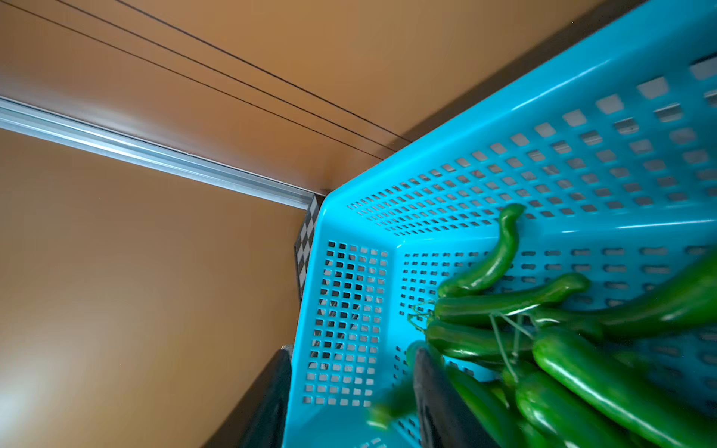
1. Swinging the camera to the right, is the pepper at [633, 403] lost from view later or earlier than the middle of the current shot?
A: later
B: earlier
A
2. Pushed sideways the short way to the frame's border, which border does the pepper at [633, 403] hit, right or left?
A: left
B: right
B
3. Cutting the print down the middle and keeping only the left piece, would you still have most of the teal basket at [591, 143]?
A: no
B: yes
A
